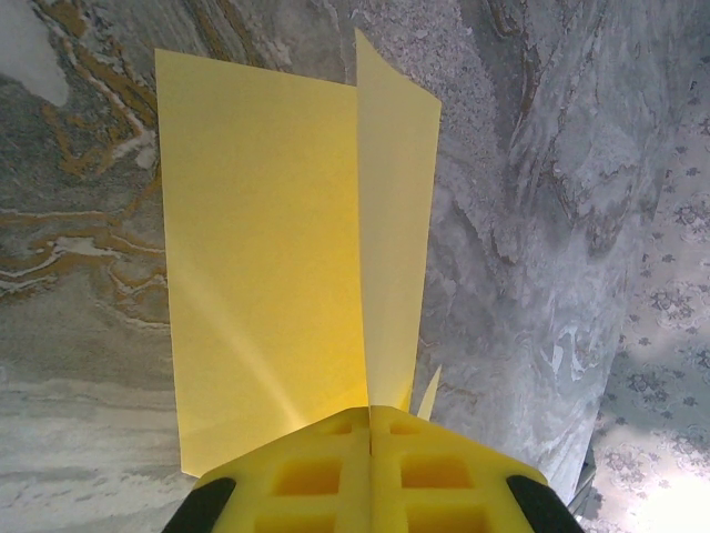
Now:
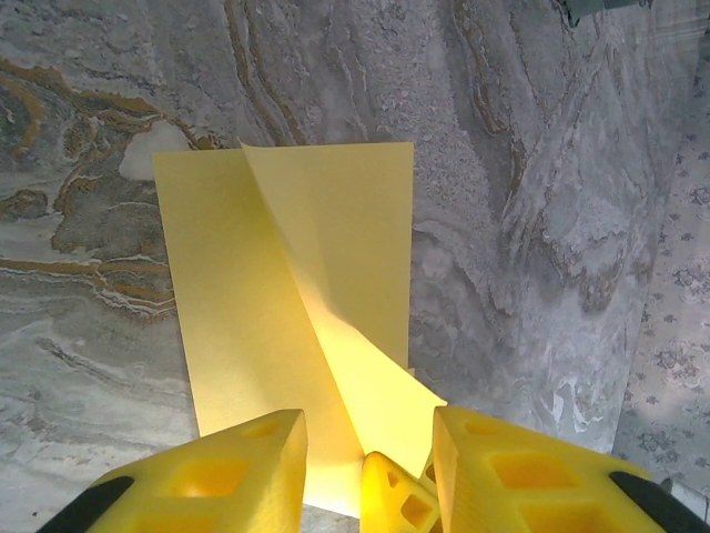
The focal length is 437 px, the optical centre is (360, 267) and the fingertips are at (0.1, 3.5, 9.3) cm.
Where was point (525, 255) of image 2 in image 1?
[533, 193]
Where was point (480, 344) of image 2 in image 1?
[481, 298]
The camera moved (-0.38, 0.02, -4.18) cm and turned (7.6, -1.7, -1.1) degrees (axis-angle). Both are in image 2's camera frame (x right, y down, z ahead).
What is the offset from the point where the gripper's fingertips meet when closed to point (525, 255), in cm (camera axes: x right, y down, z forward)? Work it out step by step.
In image 1: (533, 193)
Lens distortion: small
Corrected for the turn = (533, 193) rotated by (-7.6, 1.7, 1.1) degrees = (547, 255)
Disparity in x = 547 − 525 = 22 px
Pixels from centre = 547 − 360 = 187 px
Depth = (focal length × move right − pixels from centre × move ahead) ÷ disparity = (437 × (-0.38) − 187 × (-4.18)) ÷ 22 = (-166.06 − (-781.66)) ÷ 22 = 615.6 ÷ 22 = 28.0 cm
Right of the camera = (x − centre x) × depth ÷ focal length = (525 − 360) × 28.0 ÷ 437 = 10.6 cm
Down from the camera = (y − centre y) × depth ÷ focal length = (255 − 267) × 28.0 ÷ 437 = -0.8 cm
Offset = (right, down, depth) − fingertips = (10.6, -0.8, 28.0) − (0.1, 3.5, 9.3) = (10.5, -4.3, 18.7) cm
Between the fingers? no
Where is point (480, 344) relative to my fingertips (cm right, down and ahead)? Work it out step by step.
In image 1: (481, 298)
Lens distortion: small
Corrected for the turn = (481, 298) rotated by (-7.6, 1.7, 1.1) degrees = (496, 360)
Disparity in x = 496 − 480 = 16 px
Pixels from centre = 496 − 360 = 136 px
Depth = (focal length × move right − pixels from centre × move ahead) ÷ disparity = (437 × (-0.38) − 136 × (-4.18)) ÷ 16 = (-166.06 − (-568.48)) ÷ 16 = 402.42 ÷ 16 = 25.2 cm
Right of the camera = (x − centre x) × depth ÷ focal length = (480 − 360) × 25.2 ÷ 437 = 6.9 cm
Down from the camera = (y − centre y) × depth ÷ focal length = (344 − 267) × 25.2 ÷ 437 = 4.4 cm
Offset = (right, down, depth) − fingertips = (6.9, 4.4, 25.2) − (0.1, 3.5, 9.3) = (6.8, 0.9, 15.9) cm
Between the fingers? no
